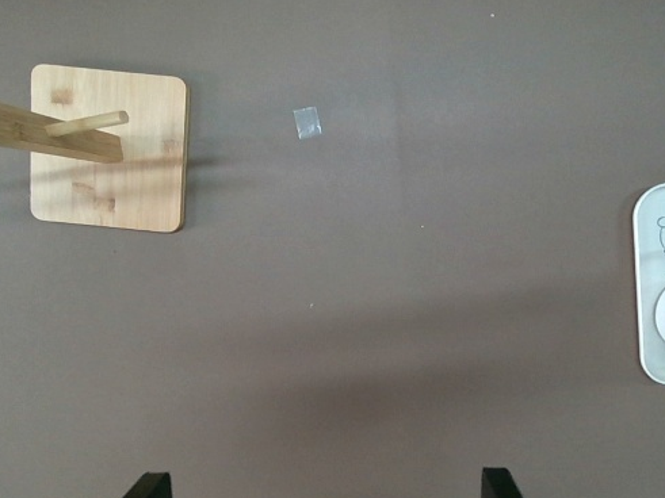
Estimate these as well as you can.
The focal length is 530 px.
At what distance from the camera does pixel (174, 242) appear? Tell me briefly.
The estimated depth of pixel (174, 242) from the camera is 57.7 centimetres.

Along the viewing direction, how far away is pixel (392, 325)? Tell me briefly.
The depth of pixel (392, 325) is 56.6 centimetres.

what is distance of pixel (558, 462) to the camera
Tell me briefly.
The distance between the lens and pixel (558, 462) is 56.3 centimetres.

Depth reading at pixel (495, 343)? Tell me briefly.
Seen from the camera, pixel (495, 343) lies at a depth of 56.0 centimetres.

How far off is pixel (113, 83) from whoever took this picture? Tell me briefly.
Pixel (113, 83) appears at a camera distance of 56.3 centimetres.

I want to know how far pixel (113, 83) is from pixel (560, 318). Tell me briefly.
The real-world distance between pixel (113, 83) and pixel (560, 318) is approximately 53.2 centimetres.

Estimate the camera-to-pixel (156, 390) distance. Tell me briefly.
Along the camera's viewing axis, pixel (156, 390) is 59.1 centimetres out.

